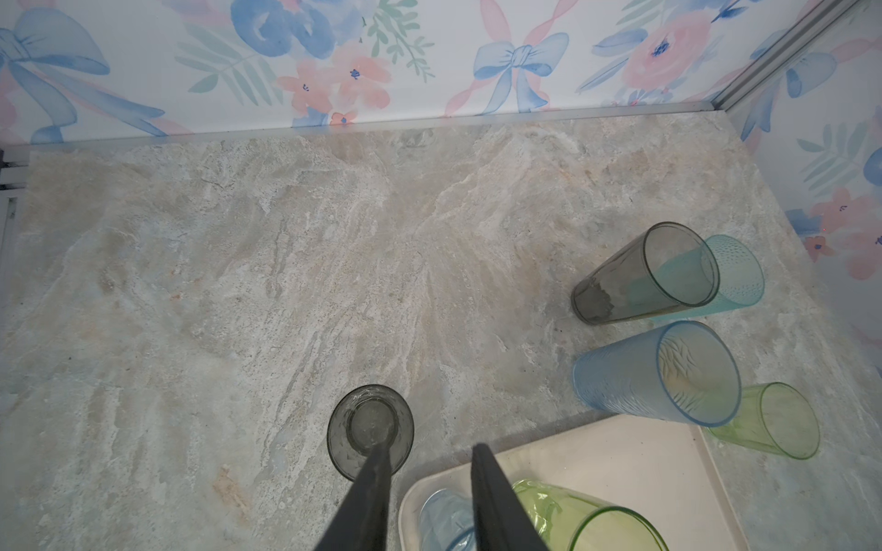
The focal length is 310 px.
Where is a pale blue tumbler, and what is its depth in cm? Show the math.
Location: (650, 364)
Edges: (651, 417), (665, 326)
Span in pixels = √((665 − 651)² + (417 − 326)²) = 92 px
True span ≈ 7.7 cm
Distance = focal length × true span ÷ span in pixels = 310 × 7.7 ÷ 92 = 25.9 cm
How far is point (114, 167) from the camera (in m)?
0.377
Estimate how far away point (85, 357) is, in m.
0.313
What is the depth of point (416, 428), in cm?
34.3
